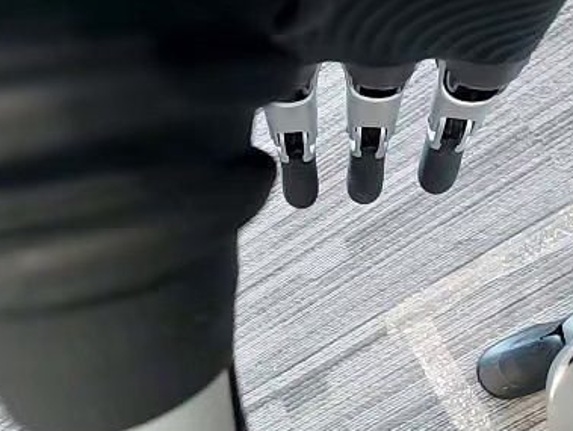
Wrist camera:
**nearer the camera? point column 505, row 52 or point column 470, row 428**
point column 505, row 52

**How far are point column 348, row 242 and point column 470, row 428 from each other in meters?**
0.276

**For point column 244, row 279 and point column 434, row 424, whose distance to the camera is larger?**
point column 244, row 279

